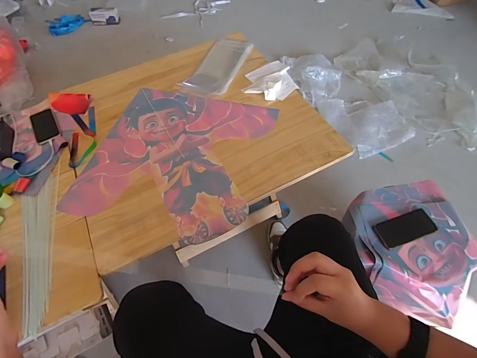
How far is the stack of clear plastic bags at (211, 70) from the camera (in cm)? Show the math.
Edges: (244, 40), (196, 95)
Real size across the view ~ 28.5 cm
Apparent size = sqrt((244 - 196)**2 + (95 - 40)**2) = 73 px
Focal length ~ 270 px
Depth = focal length * real size / apparent size = 270 * 28.5 / 73 = 105.4 cm
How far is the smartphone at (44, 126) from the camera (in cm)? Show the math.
Edges: (39, 111), (49, 139)
Real size across the view ~ 10.1 cm
Apparent size = sqrt((49 - 39)**2 + (139 - 111)**2) = 30 px
Depth = focal length * real size / apparent size = 270 * 10.1 / 30 = 90.9 cm
